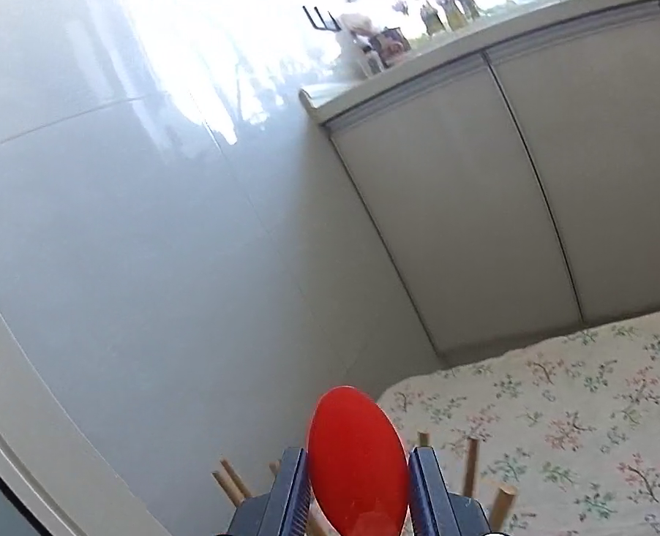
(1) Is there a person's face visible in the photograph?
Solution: No, there is not.
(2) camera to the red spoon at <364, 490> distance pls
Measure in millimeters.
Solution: 108 mm
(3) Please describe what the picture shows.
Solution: A gripper holds a red, oval, spoon-like object near several wooden sticks, with a floral-patterned surface, pale cabinet doors, a counter holding small items and a glossy wall beyond.
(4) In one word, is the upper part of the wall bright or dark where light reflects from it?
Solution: Bright
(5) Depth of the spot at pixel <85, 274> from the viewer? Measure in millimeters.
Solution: 487 mm
